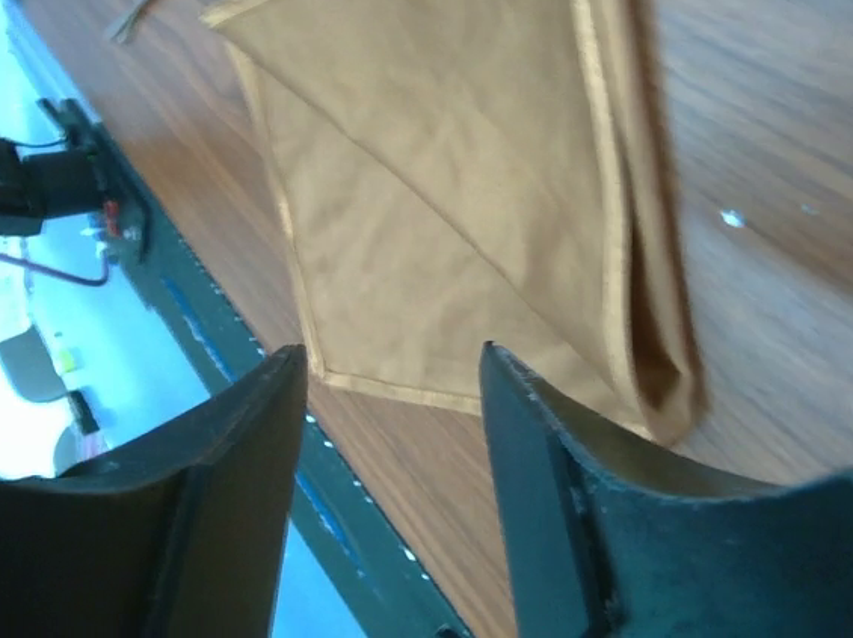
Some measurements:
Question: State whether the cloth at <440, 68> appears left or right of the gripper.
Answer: Right

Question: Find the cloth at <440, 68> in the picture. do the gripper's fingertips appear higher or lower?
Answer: Lower

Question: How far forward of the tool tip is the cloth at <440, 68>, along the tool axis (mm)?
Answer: 155mm

